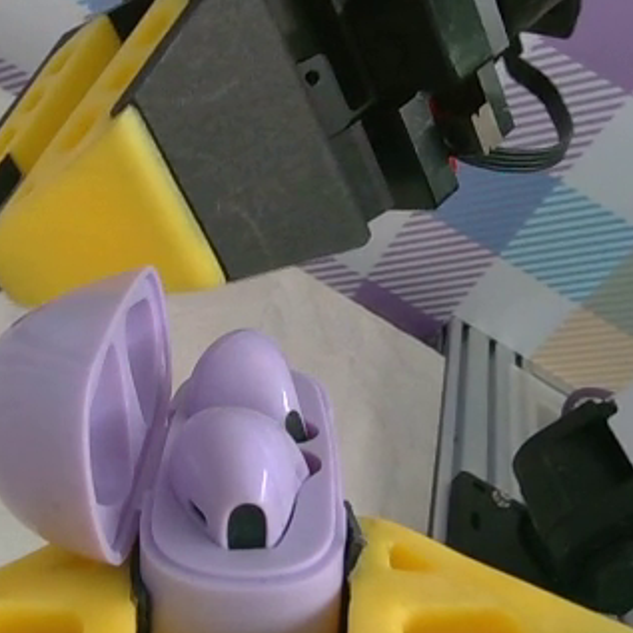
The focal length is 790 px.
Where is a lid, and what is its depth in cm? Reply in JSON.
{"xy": [74, 380], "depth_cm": 7.0}
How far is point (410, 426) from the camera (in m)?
0.595
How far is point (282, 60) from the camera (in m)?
0.139
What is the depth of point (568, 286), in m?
0.714
